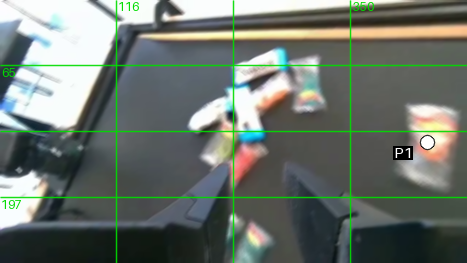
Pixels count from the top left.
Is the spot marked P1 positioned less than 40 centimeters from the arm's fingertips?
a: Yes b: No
a
